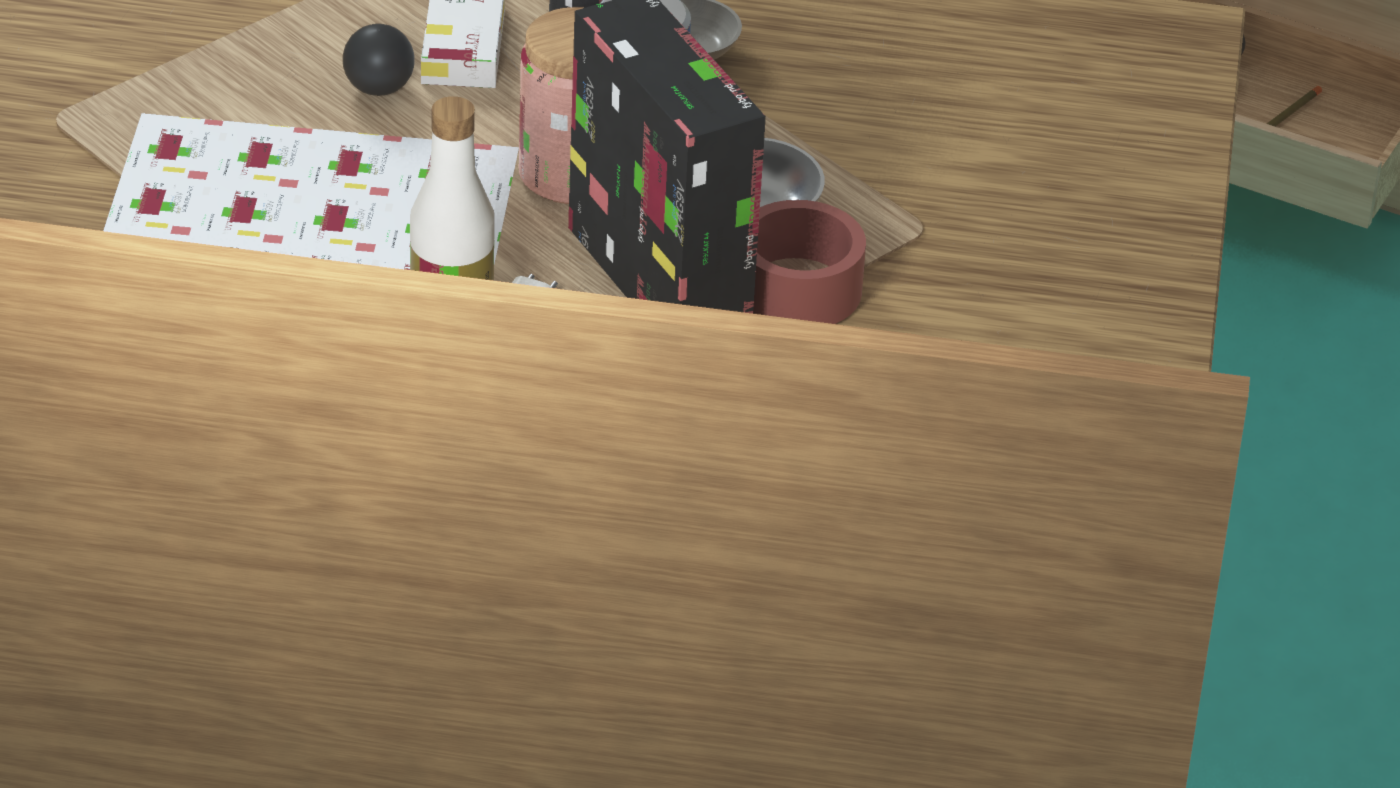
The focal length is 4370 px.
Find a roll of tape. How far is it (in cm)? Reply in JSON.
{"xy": [813, 242], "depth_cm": 330.1}
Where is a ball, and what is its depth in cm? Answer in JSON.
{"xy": [378, 59], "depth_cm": 341.0}
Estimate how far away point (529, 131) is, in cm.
332.2
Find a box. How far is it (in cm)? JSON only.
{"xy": [462, 42], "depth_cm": 346.5}
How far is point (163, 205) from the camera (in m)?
3.329
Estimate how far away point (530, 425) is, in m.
2.808
